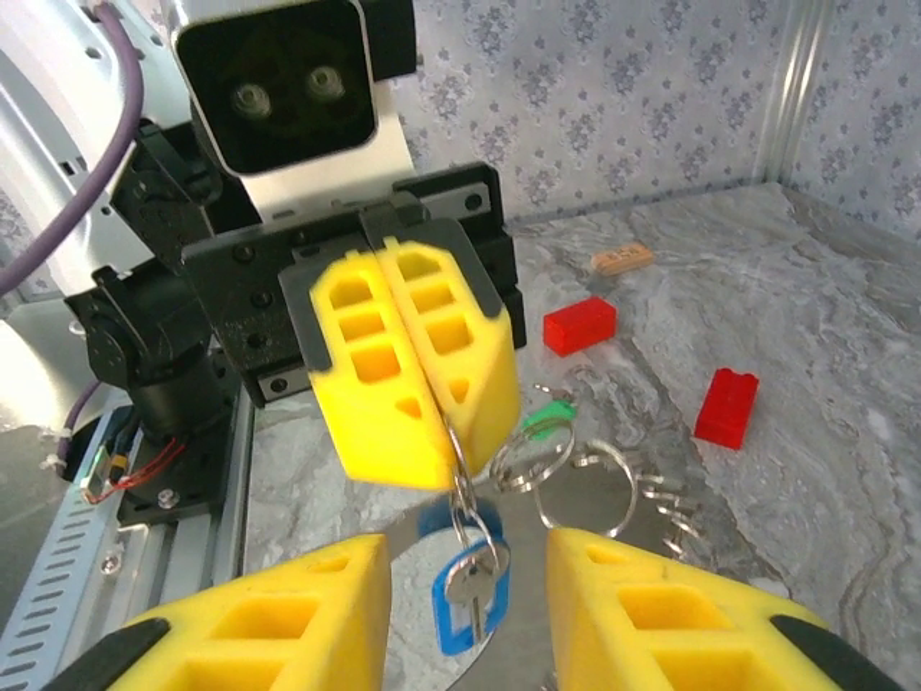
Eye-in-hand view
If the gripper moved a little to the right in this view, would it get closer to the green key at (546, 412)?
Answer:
Yes.
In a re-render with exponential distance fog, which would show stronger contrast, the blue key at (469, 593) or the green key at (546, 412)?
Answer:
The blue key.
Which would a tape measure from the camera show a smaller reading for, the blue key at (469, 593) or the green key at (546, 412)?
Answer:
The blue key.
